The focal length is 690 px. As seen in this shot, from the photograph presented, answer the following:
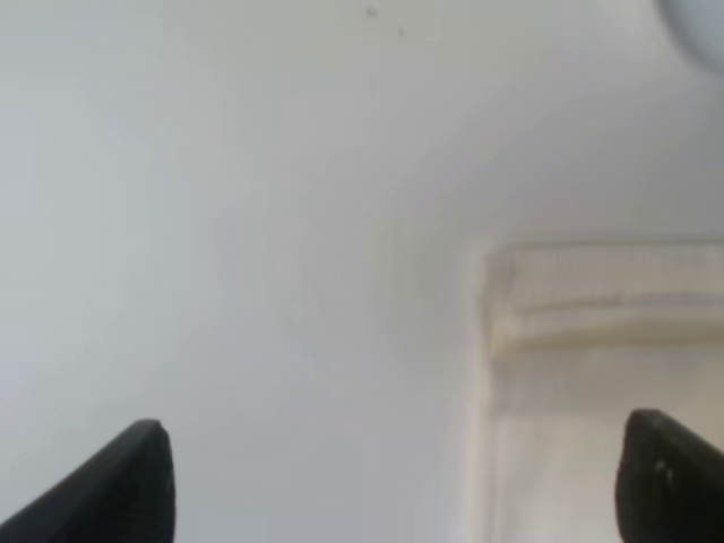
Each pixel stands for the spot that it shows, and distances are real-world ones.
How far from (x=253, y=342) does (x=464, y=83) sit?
9.5 centimetres

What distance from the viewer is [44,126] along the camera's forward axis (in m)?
0.190

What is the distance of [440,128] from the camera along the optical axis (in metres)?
0.188

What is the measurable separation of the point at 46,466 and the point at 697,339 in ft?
0.651

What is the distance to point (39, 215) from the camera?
0.643 ft

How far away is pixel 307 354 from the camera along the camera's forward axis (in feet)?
0.673

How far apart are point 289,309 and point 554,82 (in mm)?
97

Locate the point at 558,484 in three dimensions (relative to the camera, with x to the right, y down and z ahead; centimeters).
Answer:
(6.0, 6.7, 21.3)

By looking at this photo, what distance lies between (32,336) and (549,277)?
0.152 m

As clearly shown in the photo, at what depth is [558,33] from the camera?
181 millimetres

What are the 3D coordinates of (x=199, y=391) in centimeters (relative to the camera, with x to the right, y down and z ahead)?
(-4.9, 3.8, 20.8)

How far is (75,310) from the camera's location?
0.664 feet

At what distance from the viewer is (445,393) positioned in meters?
0.207

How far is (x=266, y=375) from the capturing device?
8.14 inches

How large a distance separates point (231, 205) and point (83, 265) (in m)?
0.047

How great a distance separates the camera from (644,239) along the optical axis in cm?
19.4

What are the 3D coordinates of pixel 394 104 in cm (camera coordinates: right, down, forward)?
(0.9, -4.4, 18.7)

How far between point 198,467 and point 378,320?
0.073m
